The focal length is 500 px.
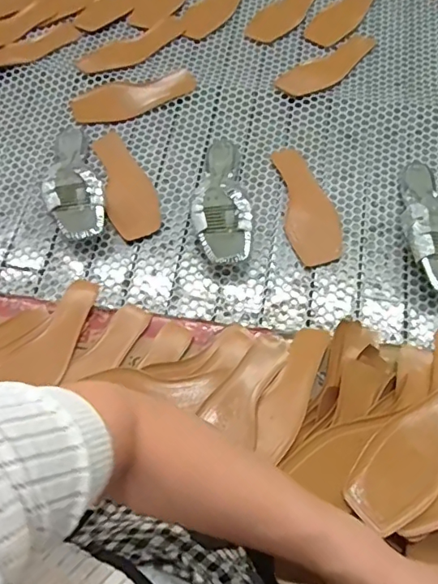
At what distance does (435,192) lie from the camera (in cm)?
74.1

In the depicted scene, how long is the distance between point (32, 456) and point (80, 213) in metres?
0.54

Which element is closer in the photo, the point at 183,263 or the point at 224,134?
the point at 183,263

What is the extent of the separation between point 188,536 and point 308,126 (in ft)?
2.12

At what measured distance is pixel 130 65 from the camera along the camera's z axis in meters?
0.89

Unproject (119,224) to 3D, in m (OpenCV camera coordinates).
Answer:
(-0.149, -0.102, 0.754)

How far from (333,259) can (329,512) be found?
441 millimetres

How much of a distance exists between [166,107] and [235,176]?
0.608 feet

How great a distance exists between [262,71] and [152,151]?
0.807 ft

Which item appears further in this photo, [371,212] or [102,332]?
[371,212]

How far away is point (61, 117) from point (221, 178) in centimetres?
31.9

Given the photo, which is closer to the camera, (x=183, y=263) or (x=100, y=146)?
(x=183, y=263)

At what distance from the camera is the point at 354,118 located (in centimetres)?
81.9

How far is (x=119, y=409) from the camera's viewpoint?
322 mm

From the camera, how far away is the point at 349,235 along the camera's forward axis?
735 mm

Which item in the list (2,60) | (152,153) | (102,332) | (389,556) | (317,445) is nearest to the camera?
(389,556)

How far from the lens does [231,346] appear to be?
0.63 meters

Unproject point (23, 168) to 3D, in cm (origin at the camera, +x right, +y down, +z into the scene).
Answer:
(-32.0, -20.3, 82.3)

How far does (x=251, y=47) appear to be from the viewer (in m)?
0.90

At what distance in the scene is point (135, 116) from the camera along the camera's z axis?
842mm

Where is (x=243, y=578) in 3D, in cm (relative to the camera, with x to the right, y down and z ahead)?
(2.0, 23.6, 41.6)

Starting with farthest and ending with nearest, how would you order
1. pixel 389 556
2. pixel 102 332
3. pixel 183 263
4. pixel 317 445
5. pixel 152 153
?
pixel 152 153 → pixel 183 263 → pixel 102 332 → pixel 317 445 → pixel 389 556

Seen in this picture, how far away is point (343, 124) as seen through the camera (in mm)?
816
